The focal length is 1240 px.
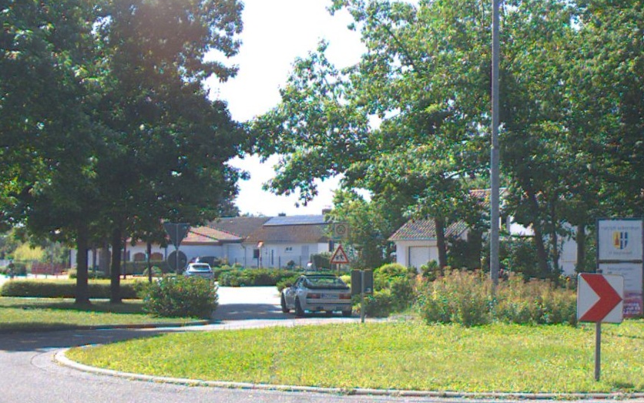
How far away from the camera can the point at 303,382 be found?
13544mm

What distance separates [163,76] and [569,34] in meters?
14.0

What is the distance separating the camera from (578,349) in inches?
632

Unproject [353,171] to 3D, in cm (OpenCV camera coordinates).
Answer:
(101, -89, 3924)

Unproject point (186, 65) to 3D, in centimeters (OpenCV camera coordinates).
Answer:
(-456, -438, 4281)

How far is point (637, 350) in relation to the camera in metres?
16.3

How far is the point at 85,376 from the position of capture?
15.4m

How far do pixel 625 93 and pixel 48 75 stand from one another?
20863mm

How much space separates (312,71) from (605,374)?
1248 inches

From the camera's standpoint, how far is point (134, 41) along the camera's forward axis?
43.3 meters

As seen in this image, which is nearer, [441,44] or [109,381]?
[109,381]

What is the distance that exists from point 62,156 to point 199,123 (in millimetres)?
19911

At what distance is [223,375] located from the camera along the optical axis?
1453 centimetres

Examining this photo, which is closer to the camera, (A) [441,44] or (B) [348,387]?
(B) [348,387]

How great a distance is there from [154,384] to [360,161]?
28.2m

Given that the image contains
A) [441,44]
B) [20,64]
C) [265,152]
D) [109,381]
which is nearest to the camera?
[109,381]

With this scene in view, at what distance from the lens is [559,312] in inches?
736

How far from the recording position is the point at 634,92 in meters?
36.8

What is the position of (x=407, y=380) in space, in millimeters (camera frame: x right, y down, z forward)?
(930, 1858, 13480)

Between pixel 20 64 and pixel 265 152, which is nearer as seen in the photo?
pixel 20 64

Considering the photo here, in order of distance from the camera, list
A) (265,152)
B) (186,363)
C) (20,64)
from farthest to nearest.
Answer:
(265,152), (20,64), (186,363)

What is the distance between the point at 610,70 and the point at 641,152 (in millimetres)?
4663

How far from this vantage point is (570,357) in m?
15.4
